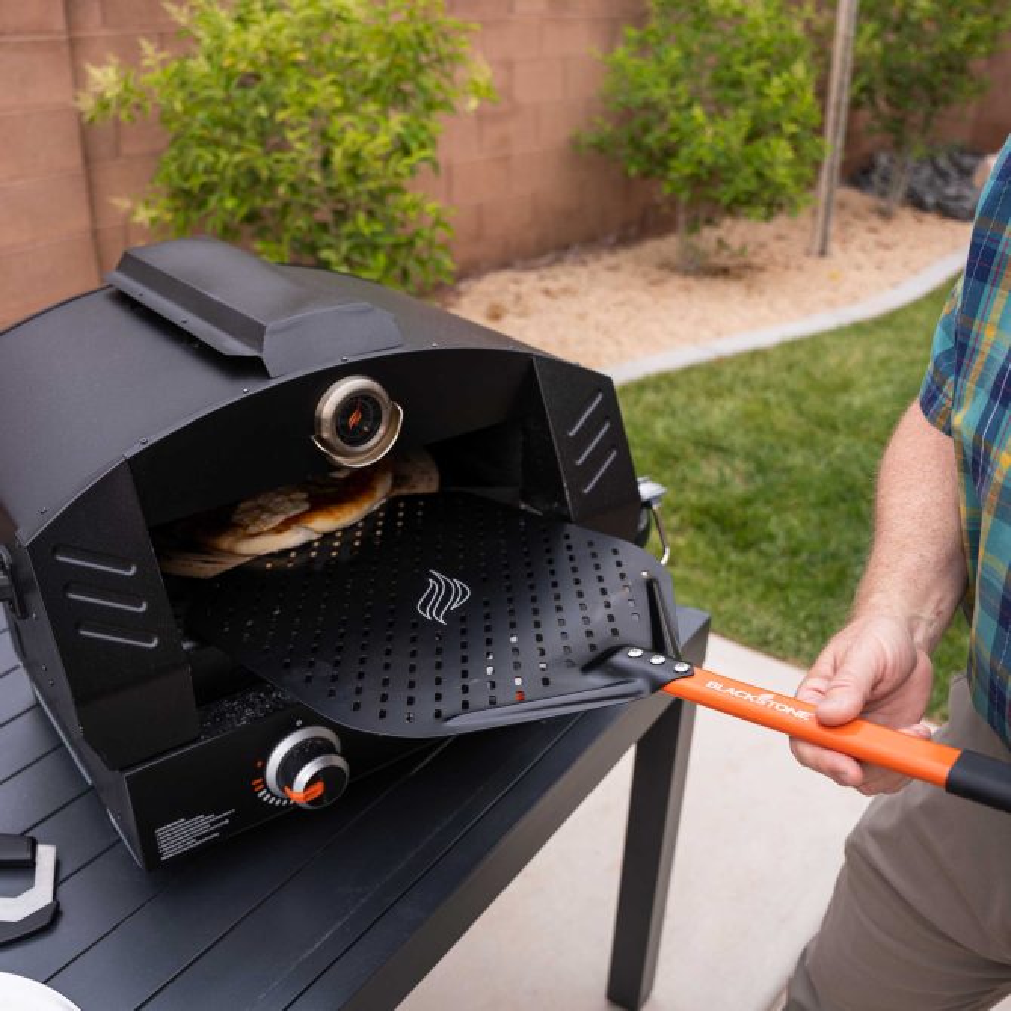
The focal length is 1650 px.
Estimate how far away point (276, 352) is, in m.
1.106
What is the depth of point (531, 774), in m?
1.245
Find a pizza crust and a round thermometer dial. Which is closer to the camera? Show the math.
Pizza crust: at (288, 516), depth ~ 125.9 cm
Round thermometer dial: at (356, 421), depth ~ 113.2 cm
Compare the depths: 113.2 < 125.9
Closer to the camera: round thermometer dial
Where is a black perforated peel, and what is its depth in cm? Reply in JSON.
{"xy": [438, 616], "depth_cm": 117.4}
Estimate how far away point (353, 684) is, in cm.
111.3
